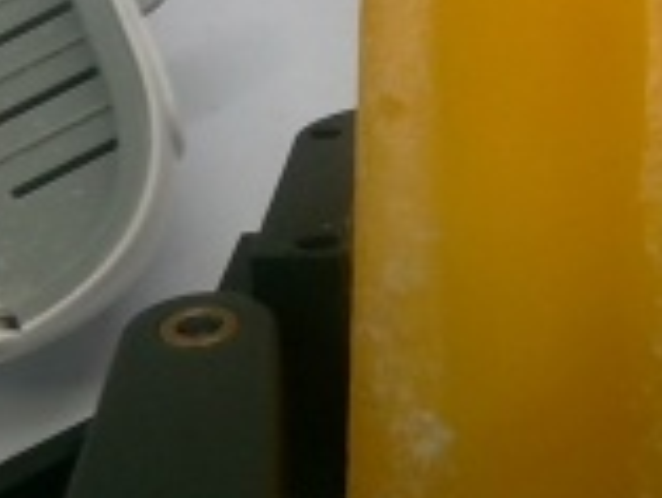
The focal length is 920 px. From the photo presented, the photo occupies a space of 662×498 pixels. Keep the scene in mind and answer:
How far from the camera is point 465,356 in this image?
7.2 centimetres

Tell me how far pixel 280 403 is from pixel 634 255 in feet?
0.10

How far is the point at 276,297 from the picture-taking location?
85 millimetres

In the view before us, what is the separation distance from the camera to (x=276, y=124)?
9.24 inches

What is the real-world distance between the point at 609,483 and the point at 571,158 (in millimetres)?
26

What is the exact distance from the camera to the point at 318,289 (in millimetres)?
84

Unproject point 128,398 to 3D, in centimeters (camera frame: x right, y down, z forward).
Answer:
(-1.5, 1.1, 7.2)

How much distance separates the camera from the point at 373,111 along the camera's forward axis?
0.08m

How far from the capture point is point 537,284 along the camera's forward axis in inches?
2.83

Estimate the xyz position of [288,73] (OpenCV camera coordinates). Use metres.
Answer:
(-0.010, -0.045, 0.238)

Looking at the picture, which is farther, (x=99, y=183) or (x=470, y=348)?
(x=99, y=183)

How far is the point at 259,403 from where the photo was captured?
0.232ft

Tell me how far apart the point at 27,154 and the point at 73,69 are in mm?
19

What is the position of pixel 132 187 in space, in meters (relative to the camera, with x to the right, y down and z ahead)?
(-0.036, -0.012, 0.176)

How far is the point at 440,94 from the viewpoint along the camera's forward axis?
0.247ft

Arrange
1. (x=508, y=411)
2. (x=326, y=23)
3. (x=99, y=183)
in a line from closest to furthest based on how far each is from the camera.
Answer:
(x=508, y=411) < (x=99, y=183) < (x=326, y=23)

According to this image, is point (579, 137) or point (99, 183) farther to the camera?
point (99, 183)

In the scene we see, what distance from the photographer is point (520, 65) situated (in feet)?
0.24

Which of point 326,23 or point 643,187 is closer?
point 643,187

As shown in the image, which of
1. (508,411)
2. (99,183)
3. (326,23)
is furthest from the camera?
(326,23)
